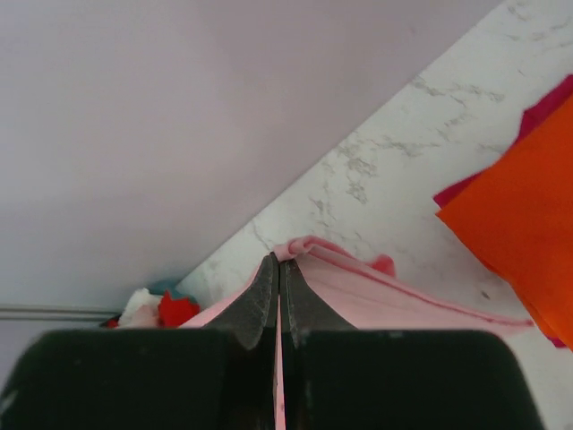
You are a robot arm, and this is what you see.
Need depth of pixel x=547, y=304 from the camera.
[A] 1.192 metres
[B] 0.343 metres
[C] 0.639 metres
[B] 0.343 metres
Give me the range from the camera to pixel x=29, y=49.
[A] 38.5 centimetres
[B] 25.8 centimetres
[A] 38.5 centimetres
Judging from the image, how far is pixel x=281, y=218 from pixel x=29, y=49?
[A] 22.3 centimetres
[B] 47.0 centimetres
[B] 47.0 centimetres
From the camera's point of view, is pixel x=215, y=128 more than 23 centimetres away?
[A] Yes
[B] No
[A] Yes
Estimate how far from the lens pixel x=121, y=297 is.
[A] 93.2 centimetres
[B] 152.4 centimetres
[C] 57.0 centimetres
[A] 93.2 centimetres
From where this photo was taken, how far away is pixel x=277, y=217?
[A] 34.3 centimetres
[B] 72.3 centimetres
[B] 72.3 centimetres
